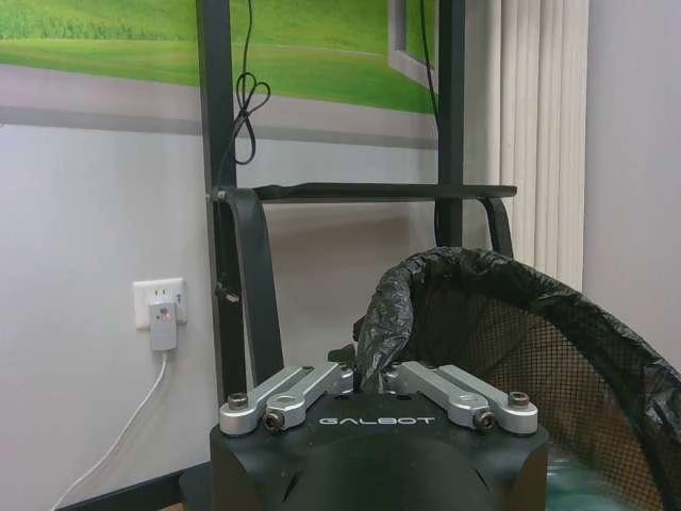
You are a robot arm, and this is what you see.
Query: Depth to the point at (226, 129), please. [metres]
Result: 0.646 metres from the camera.
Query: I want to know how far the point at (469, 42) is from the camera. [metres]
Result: The camera is 0.981 metres from the point at (469, 42).
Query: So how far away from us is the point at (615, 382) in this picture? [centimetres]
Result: The depth is 27.4 centimetres.
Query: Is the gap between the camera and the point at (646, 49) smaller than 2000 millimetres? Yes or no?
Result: yes
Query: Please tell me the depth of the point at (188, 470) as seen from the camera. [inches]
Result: 31.5 inches.
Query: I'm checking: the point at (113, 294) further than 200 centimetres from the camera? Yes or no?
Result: no
